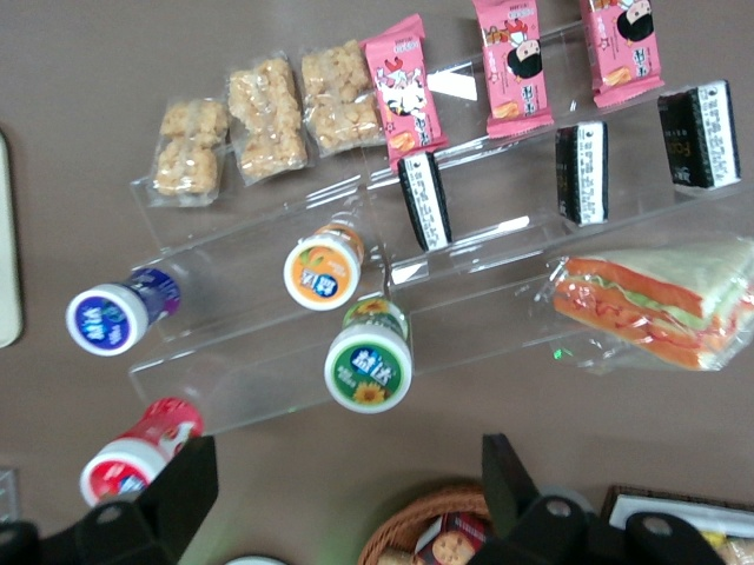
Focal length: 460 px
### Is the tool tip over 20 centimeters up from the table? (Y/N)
Y

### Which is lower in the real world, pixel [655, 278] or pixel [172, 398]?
pixel [172, 398]

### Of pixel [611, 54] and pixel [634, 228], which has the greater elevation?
pixel [634, 228]

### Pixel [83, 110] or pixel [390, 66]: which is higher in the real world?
pixel [390, 66]

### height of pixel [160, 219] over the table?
0.0 centimeters

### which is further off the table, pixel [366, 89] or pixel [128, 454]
pixel [128, 454]

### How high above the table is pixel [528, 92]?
6.4 centimeters

